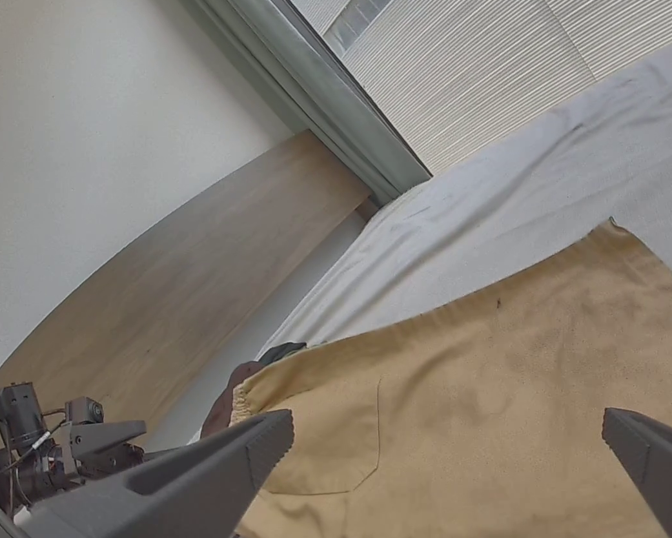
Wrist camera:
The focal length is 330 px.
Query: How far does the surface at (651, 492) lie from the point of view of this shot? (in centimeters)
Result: About 4.6 cm.
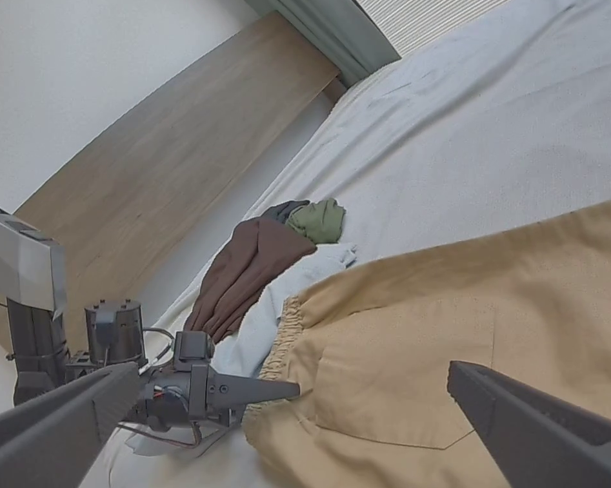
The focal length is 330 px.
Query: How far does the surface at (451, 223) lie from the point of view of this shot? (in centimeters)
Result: About 35.2 cm.
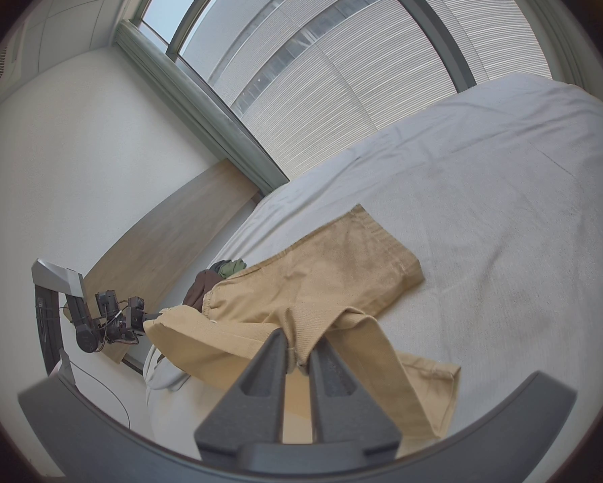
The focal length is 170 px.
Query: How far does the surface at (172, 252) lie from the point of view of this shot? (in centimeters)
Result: About 84.4 cm.
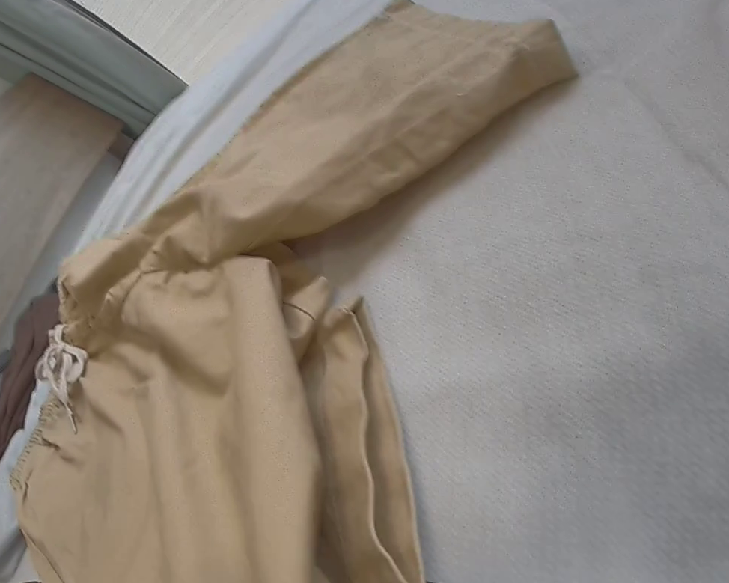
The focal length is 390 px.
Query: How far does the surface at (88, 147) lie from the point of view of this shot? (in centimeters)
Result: About 103.5 cm.
